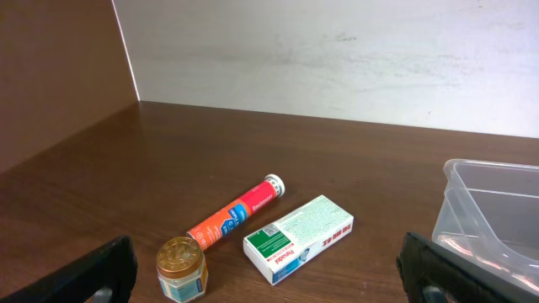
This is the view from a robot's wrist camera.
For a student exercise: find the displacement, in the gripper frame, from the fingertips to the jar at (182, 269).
7.3 cm left, 11.7 cm down and 9.1 cm forward, gripper frame.

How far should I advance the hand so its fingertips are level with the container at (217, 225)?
About 16.8 cm, forward only.

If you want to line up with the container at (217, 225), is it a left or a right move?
I'm going with left.

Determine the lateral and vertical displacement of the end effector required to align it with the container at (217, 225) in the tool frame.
The in-plane displacement from the gripper axis to the container at (217, 225) amounts to 5.9 cm left and 13.7 cm down.

